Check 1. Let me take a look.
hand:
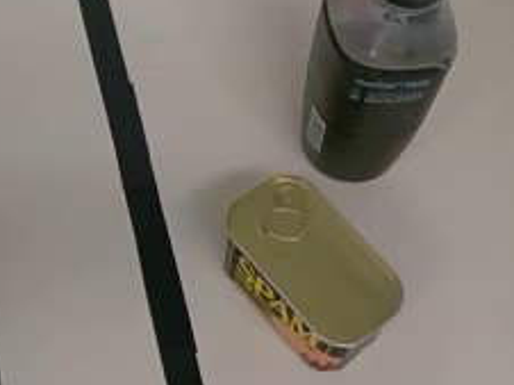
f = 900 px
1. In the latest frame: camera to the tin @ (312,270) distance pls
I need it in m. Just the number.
0.464
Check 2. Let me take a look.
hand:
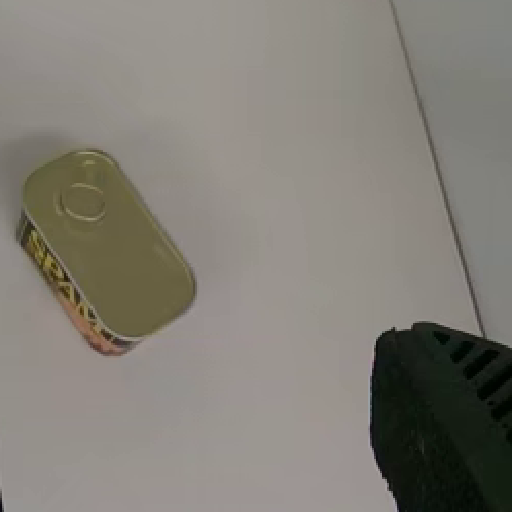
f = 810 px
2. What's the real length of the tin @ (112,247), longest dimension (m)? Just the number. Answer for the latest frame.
0.101
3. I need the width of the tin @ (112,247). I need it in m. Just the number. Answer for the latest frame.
0.063
